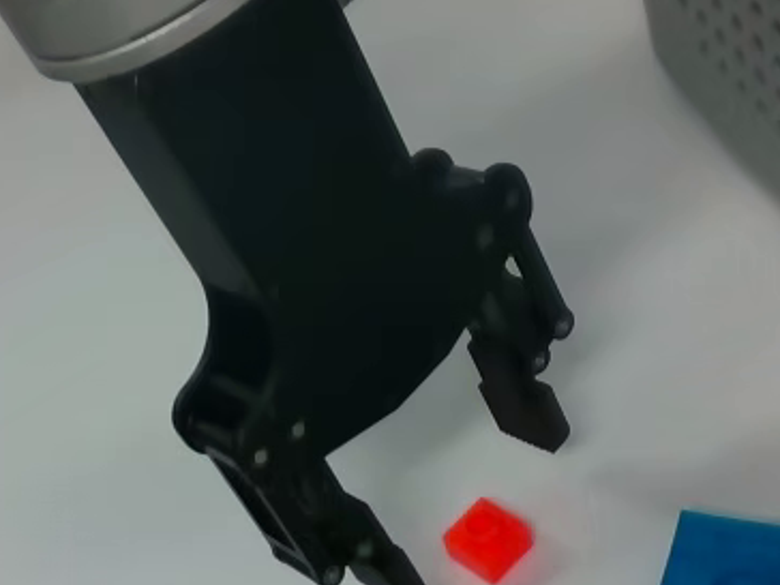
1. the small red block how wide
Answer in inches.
Approx. 0.7 inches
